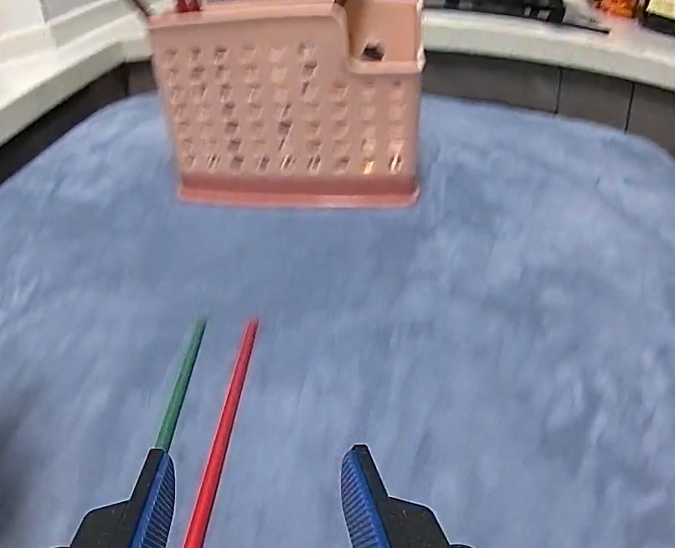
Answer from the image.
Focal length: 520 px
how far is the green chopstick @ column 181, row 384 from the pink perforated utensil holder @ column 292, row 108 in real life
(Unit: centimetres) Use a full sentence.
Taking depth into account, the pink perforated utensil holder @ column 292, row 108 and the green chopstick @ column 181, row 384 are 19.6 cm apart.

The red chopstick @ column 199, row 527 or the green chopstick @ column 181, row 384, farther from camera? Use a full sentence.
Comparing the red chopstick @ column 199, row 527 with the green chopstick @ column 181, row 384, the object at greater depth is the green chopstick.

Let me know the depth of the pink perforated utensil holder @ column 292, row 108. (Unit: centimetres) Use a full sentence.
The camera sees the pink perforated utensil holder @ column 292, row 108 at a depth of 33.7 cm.

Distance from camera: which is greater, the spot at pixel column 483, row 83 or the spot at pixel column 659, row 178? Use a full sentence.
Between the spot at pixel column 483, row 83 and the spot at pixel column 659, row 178, the one lying at greater depth is the spot at pixel column 483, row 83.

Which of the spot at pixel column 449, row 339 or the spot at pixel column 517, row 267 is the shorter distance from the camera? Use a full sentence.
Checking the spot at pixel column 449, row 339 against the spot at pixel column 517, row 267, the one with less depth is the spot at pixel column 449, row 339.

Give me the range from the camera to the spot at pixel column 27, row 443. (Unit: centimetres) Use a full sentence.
Relative to the camera, the spot at pixel column 27, row 443 sits at a depth of 21.6 cm.

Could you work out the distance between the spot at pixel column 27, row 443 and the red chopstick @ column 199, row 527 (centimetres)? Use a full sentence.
The distance from the spot at pixel column 27, row 443 to the red chopstick @ column 199, row 527 is 10.6 cm.

